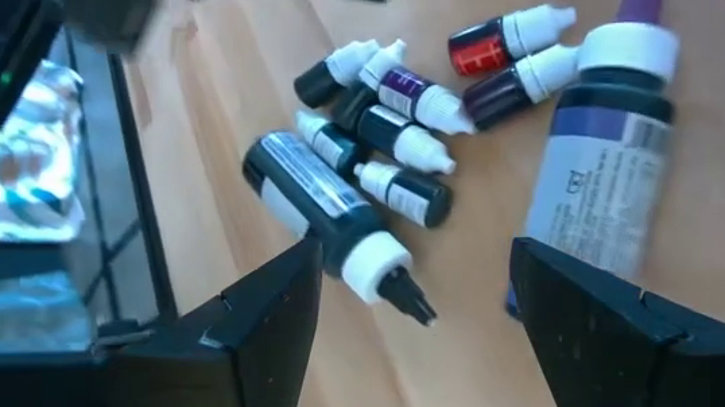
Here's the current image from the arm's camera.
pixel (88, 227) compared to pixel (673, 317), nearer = pixel (673, 317)
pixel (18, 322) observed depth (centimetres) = 226
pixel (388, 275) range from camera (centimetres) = 17
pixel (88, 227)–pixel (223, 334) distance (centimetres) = 283
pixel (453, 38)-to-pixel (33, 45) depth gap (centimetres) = 35
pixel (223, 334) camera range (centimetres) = 6
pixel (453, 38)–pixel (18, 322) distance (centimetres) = 279
